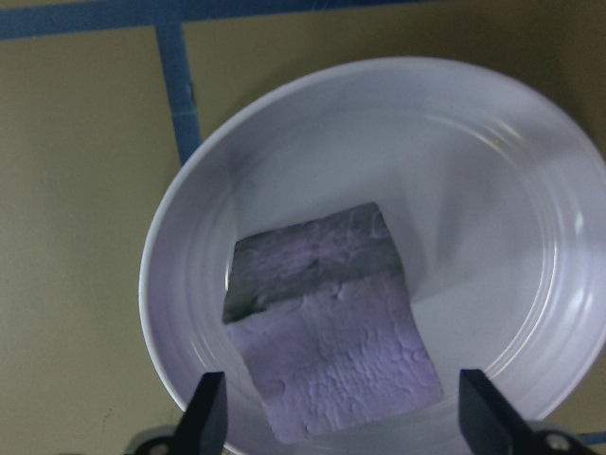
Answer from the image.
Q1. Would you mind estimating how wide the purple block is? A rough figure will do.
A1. 0.06 meters

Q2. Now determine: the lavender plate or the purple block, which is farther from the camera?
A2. the lavender plate

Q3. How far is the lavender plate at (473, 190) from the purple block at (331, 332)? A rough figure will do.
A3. 0.09 meters

